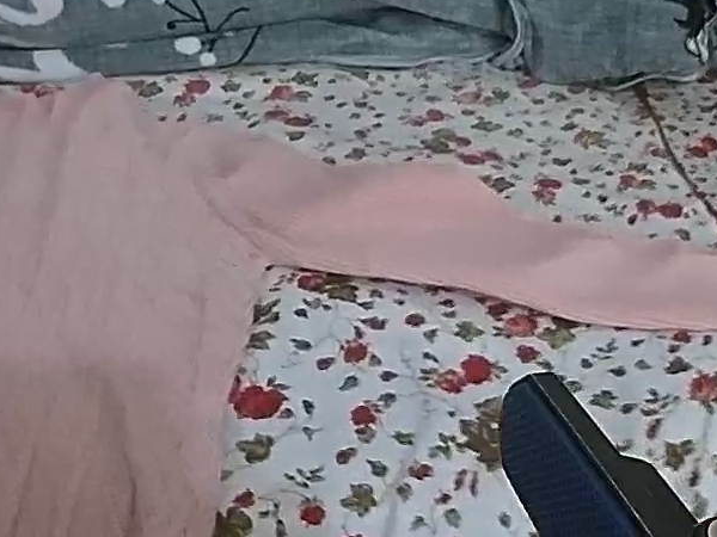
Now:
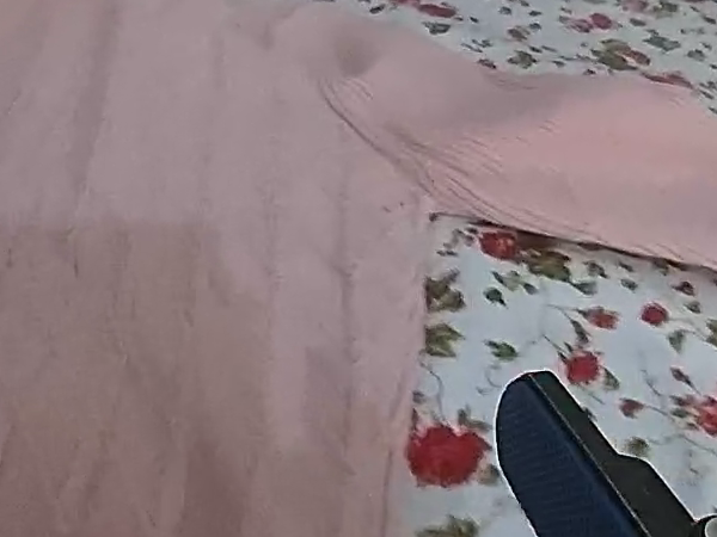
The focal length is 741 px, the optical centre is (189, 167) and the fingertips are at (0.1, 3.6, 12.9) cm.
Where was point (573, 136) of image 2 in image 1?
[369, 208]
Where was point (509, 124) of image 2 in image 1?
[325, 204]
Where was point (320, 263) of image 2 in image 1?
[187, 299]
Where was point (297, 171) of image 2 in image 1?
[178, 244]
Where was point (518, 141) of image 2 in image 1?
[328, 215]
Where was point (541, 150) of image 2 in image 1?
[347, 219]
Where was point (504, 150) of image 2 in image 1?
[318, 222]
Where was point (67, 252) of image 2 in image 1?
[32, 303]
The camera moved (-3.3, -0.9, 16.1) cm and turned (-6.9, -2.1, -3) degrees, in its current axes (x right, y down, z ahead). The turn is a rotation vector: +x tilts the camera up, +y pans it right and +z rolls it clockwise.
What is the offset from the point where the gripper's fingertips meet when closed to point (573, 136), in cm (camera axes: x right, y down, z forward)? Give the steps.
In image 1: (369, 208)
Lens distortion: too large to triangulate
Depth by eye ≈ 28.0 cm
Right of the camera ≈ 16.0 cm
Down from the camera ≈ -1.3 cm
From the fingertips = (right, down, depth) - fingertips = (16.0, -1.3, 28.0) - (0.1, 3.6, 12.9) = (15.9, -4.9, 15.1) cm
Between the fingers? no
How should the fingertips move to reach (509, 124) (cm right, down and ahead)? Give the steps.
In image 1: (325, 204)
Lens distortion: too large to triangulate
Depth by eye ≈ 29.0 cm
Right of the camera ≈ 13.4 cm
Down from the camera ≈ -1.8 cm
From the fingertips = (right, down, depth) - fingertips = (13.4, -1.8, 29.0) - (0.1, 3.6, 12.9) = (13.3, -5.4, 16.1) cm
Between the fingers? no
